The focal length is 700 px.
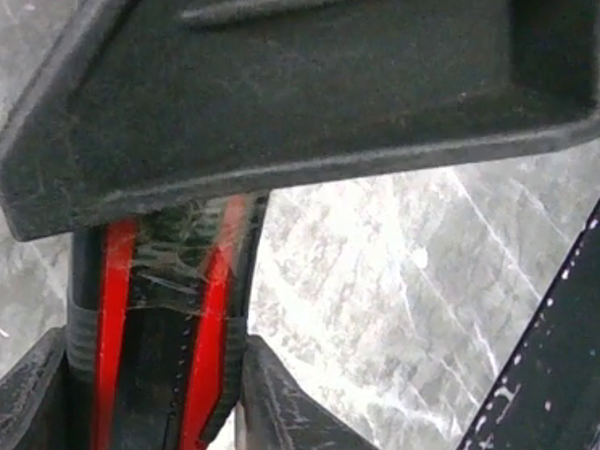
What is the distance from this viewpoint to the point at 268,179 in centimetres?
9.9

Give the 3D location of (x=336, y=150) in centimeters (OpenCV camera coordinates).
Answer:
(0.5, -1.0, 9.9)

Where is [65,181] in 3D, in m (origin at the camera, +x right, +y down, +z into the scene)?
(-0.033, -0.006, 0.094)

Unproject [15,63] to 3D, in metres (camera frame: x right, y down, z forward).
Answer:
(-0.166, -0.094, 0.390)

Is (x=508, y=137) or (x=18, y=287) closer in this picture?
(x=508, y=137)

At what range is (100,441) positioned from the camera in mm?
121

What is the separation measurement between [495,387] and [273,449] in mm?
347

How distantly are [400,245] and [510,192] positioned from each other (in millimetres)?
79

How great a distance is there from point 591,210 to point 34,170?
0.417 m

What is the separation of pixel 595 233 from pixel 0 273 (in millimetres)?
349

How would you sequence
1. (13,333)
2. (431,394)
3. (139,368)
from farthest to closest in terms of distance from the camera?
1. (431,394)
2. (13,333)
3. (139,368)

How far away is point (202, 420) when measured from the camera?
0.125 metres

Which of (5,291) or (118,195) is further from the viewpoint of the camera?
(5,291)

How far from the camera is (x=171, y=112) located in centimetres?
9.4

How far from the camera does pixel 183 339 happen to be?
118mm

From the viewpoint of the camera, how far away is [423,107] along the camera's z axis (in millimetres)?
101

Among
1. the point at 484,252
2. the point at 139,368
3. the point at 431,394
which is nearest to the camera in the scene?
the point at 139,368

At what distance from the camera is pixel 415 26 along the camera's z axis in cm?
9.7

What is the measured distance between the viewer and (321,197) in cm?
41.3

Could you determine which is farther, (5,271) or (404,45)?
(5,271)

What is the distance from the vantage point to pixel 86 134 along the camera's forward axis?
9.3 cm

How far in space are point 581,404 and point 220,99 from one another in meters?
0.380

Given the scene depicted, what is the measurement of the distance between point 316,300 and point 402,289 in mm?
51
